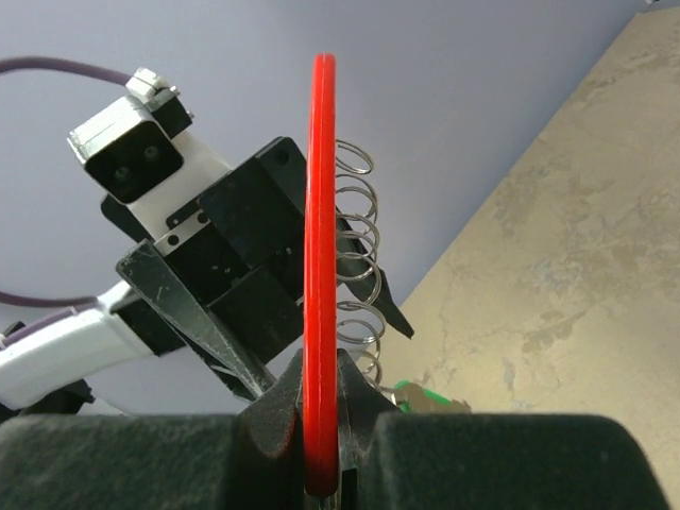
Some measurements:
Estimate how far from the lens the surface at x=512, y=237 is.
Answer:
Measured from the camera, the surface at x=512, y=237 is 60.3 cm away.
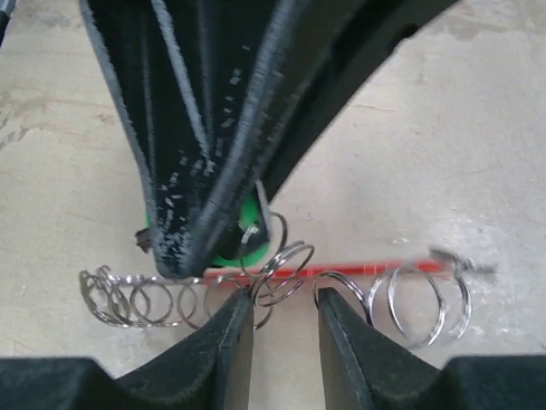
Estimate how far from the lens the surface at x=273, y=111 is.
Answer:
Measured from the camera, the surface at x=273, y=111 is 9.9 cm away.
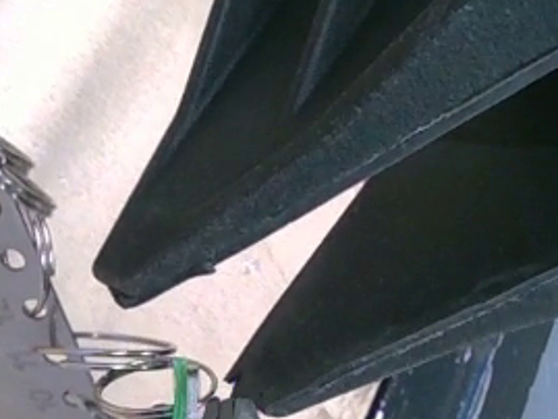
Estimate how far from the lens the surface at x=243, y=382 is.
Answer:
Measured from the camera, the surface at x=243, y=382 is 14.8 cm away.
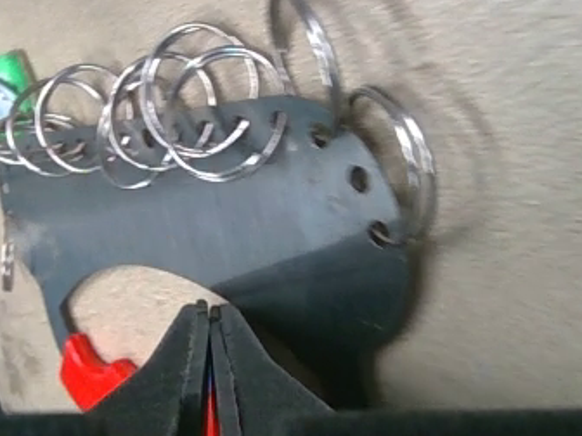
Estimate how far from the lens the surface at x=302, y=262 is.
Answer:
Measured from the camera, the surface at x=302, y=262 is 13.2 cm away.
